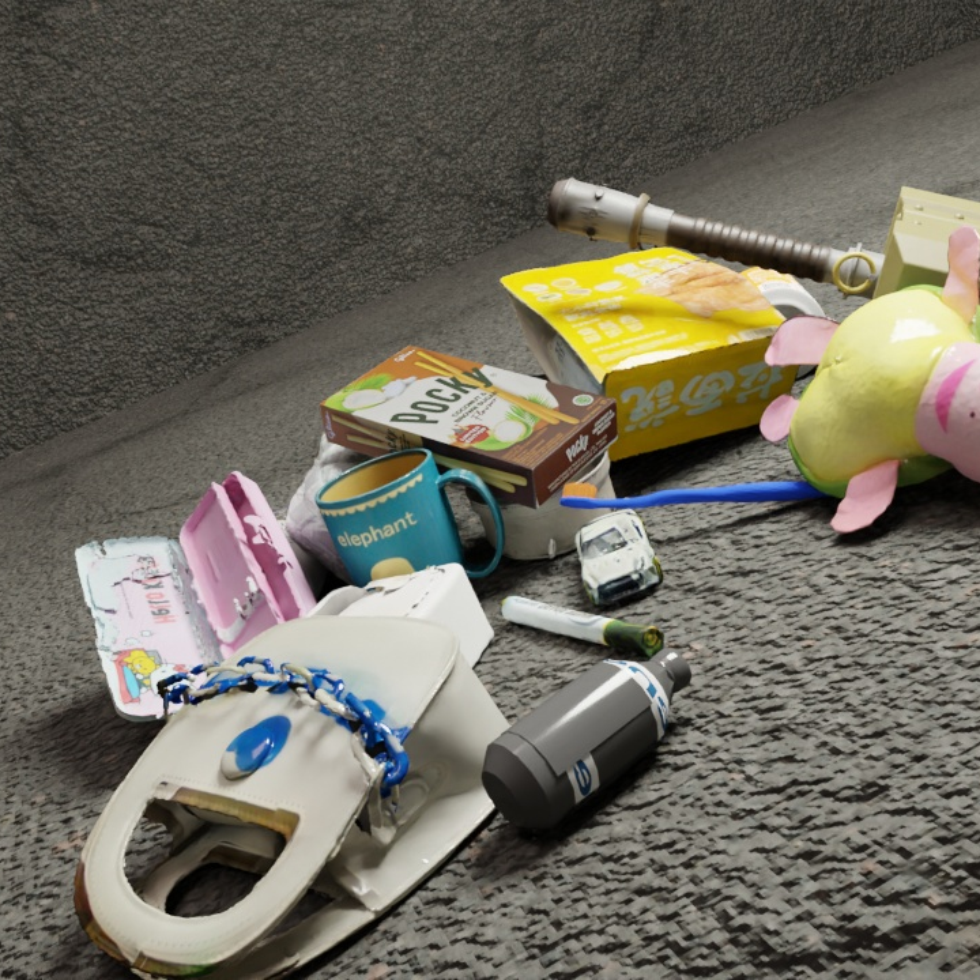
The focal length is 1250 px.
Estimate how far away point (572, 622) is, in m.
0.711
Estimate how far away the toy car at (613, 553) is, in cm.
78.2
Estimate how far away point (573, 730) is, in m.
0.541
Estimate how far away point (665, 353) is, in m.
0.939
